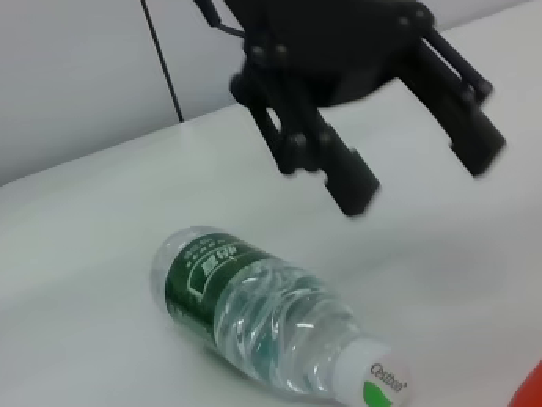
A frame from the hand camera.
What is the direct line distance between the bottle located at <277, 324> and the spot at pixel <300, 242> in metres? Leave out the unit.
0.178

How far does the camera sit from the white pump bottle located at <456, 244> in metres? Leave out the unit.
Not found.

